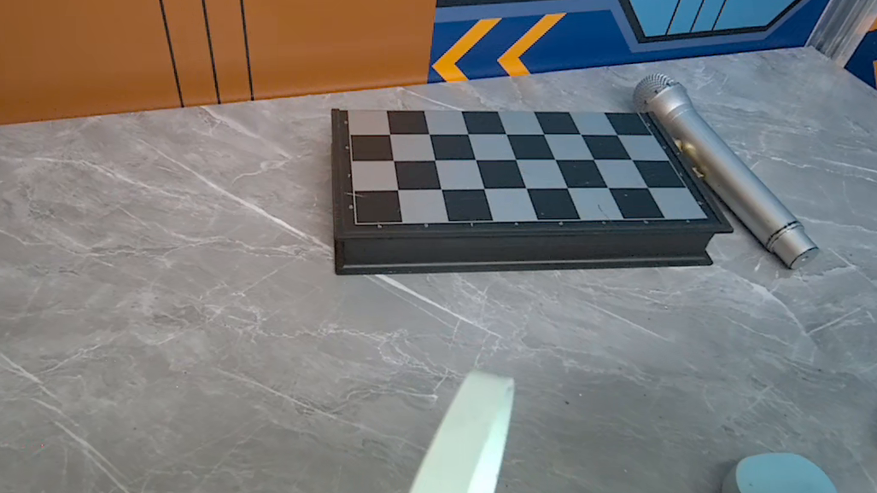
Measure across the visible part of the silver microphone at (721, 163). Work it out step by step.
True size: about 22.8 cm
Opposite edges: (643, 79), (808, 258)
Size in the image = sqrt((808 - 643)^2 + (258 - 79)^2) = 243 px
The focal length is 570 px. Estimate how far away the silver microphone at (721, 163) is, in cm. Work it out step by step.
Depth = focal length * true size / size in the image = 570 * 22.8 / 243 = 53.5 cm
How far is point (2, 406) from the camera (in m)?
0.358
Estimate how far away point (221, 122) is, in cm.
56.9
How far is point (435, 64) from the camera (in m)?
0.670
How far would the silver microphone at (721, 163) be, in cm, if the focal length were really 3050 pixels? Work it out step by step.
Depth = focal length * true size / size in the image = 3050 * 22.8 / 243 = 286.2 cm
